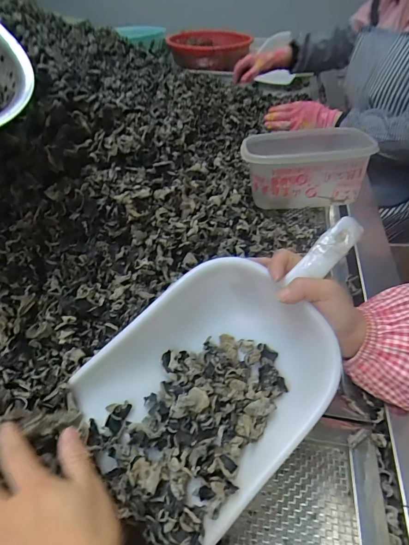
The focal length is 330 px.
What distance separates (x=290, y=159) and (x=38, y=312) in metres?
0.40

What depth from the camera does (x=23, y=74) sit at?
14.01 inches

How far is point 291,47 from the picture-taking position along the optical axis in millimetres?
994

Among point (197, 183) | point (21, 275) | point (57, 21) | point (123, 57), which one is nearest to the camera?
point (21, 275)

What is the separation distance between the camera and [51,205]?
15.19 inches

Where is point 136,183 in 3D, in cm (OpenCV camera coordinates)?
(-8.5, -11.3, 41.9)

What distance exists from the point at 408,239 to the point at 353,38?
1.802 ft

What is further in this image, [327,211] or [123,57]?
[123,57]

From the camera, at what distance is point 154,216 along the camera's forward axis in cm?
42.8

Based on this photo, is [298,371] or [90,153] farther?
[90,153]

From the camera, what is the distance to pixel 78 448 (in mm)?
254

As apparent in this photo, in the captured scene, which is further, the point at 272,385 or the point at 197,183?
the point at 197,183

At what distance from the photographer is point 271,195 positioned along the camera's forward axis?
55.4 centimetres

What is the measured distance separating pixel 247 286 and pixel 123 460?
7.78 inches

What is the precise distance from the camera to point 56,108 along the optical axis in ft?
1.28

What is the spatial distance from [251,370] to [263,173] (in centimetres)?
32.1

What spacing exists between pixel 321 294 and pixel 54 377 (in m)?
0.26

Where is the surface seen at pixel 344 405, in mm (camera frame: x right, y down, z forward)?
(146, 139, 346)

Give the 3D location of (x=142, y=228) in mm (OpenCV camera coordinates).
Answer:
(-79, -56, 428)

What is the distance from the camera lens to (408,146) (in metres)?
0.63

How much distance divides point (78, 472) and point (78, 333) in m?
0.15

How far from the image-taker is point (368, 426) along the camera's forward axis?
13.00 inches

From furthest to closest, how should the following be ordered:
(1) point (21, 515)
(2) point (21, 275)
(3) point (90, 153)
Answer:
1. (3) point (90, 153)
2. (2) point (21, 275)
3. (1) point (21, 515)
